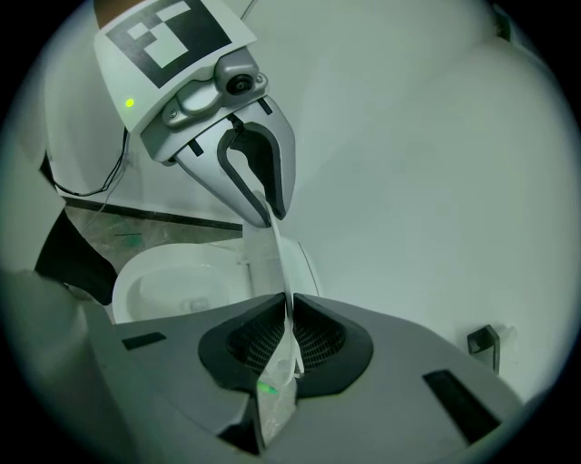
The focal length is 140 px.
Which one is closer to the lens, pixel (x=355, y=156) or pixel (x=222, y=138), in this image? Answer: Comparing pixel (x=355, y=156) and pixel (x=222, y=138), the smaller distance from the camera belongs to pixel (x=222, y=138).
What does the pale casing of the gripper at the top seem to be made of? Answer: Hard plastic
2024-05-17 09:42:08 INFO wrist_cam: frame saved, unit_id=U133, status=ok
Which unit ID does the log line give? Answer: U133
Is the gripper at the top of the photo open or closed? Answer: It is closed, with its fingertips pinched together.
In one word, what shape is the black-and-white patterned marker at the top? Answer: Square
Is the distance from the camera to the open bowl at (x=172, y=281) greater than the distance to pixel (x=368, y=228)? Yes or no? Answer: no
